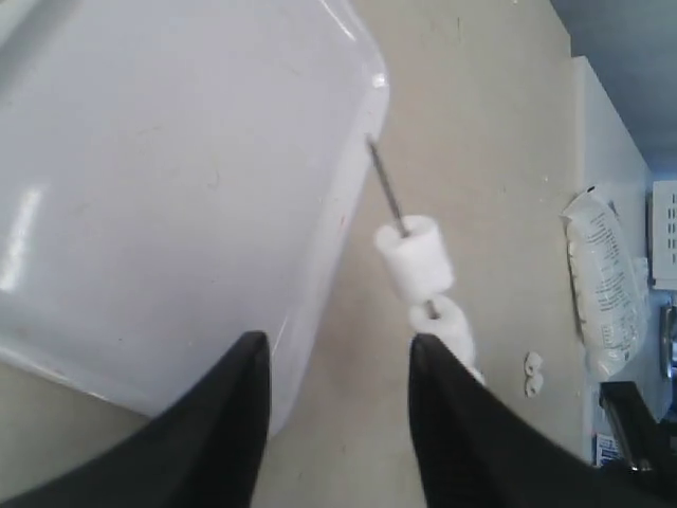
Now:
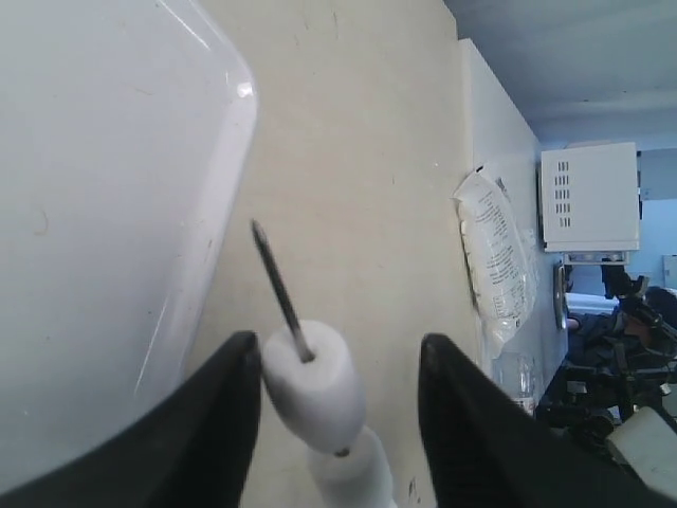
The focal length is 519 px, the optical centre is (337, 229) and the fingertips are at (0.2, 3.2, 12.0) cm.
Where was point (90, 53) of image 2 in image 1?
[257, 34]
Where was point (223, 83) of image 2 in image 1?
[361, 73]
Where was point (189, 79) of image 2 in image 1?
[333, 67]
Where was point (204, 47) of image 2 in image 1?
[348, 38]
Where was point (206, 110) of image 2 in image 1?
[345, 97]
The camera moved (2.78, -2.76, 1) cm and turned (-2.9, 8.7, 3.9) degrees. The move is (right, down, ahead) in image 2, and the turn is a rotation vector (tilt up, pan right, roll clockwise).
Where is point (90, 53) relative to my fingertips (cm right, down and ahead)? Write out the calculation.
In image 1: (257, 34)
Lens distortion: small
Corrected for the turn = (257, 34) rotated by (2.9, -8.7, -3.9) degrees = (156, 4)
Disparity in x = 156 - 90 = 66 px
Pixels from centre = 156 - 337 = -181 px
Depth = (focal length * move right - pixels from centre * move ahead) / disparity = (519 * 2.78 - (-181) * 1) / 66 = (1442.82 - (-181)) / 66 = 1623.82 / 66 = 24.6 cm
Right of the camera ~ -11.5 cm
Down from the camera ~ -8.2 cm
Offset = (right, down, depth) - fingertips = (-11.5, -8.2, 24.6) - (0.2, 3.2, 12.0) = (-11.7, -11.4, 12.6) cm
Between the fingers? no
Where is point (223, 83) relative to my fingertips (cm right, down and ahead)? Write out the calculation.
In image 1: (361, 73)
Lens distortion: small
Corrected for the turn = (361, 73) rotated by (2.9, -8.7, -3.9) degrees = (270, 44)
Disparity in x = 270 - 223 = 47 px
Pixels from centre = 270 - 337 = -67 px
Depth = (focal length * move right - pixels from centre * move ahead) / disparity = (519 * 2.78 - (-67) * 1) / 47 = (1442.82 - (-67)) / 47 = 1509.82 / 47 = 32.1 cm
Right of the camera = (x - centre x) * depth / focal length = (223 - 337) * 32.1 / 519 = -7.1 cm
Down from the camera = (y - centre y) * depth / focal length = (83 - 229) * 32.1 / 519 = -9.0 cm
Offset = (right, down, depth) - fingertips = (-7.1, -9.0, 32.1) - (0.2, 3.2, 12.0) = (-7.3, -12.2, 20.1) cm
Between the fingers? no
